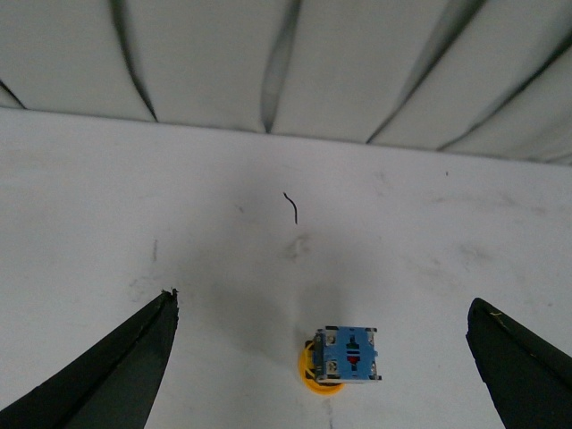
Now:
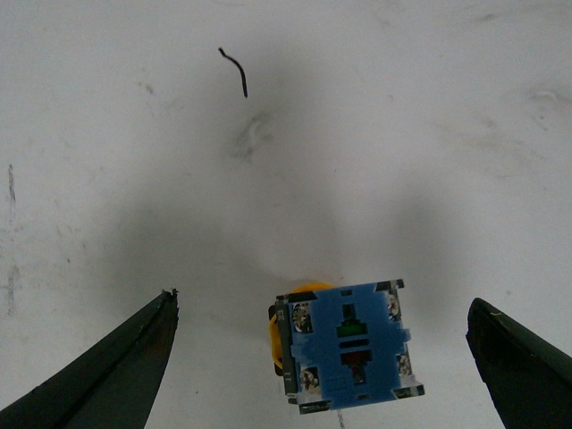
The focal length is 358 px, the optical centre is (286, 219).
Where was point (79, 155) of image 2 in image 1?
[196, 241]
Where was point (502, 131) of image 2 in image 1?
[443, 268]
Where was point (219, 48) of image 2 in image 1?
[283, 192]
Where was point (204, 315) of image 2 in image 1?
[257, 348]
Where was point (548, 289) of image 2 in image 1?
[463, 368]
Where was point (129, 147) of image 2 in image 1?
[225, 241]
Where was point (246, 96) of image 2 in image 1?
[296, 223]
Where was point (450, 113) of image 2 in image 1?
[414, 252]
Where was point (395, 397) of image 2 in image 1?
[368, 378]
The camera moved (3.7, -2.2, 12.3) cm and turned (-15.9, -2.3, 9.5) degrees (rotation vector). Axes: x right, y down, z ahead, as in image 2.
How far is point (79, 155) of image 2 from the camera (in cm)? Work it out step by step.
In image 1: (196, 241)
Lens distortion: small
Corrected for the turn = (196, 241) rotated by (15.9, 2.3, -9.5) degrees = (206, 155)
Shift in x = 206 - 79 = 127 px
Pixels from centre = 206 - 286 = -80 px
Depth = (focal length * move right - pixels from centre * move ahead) / shift = (358 * 3.7 - (-80) * 12.3) / 127 = (1324.6 - (-984)) / 127 = 2308.6 / 127 = 18.2 cm
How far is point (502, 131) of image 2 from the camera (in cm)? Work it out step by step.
In image 1: (443, 268)
Lens distortion: small
Corrected for the turn = (443, 268) rotated by (15.9, 2.3, -9.5) degrees = (460, 140)
Shift in x = 460 - 502 = -42 px
Pixels from centre = 460 - 286 = 174 px
Depth = (focal length * move right - pixels from centre * move ahead) / shift = (358 * 3.7 - 174 * 12.3) / (-42) = (1324.6 - 2140.2) / (-42) = -815.6 / (-42) = 19.4 cm
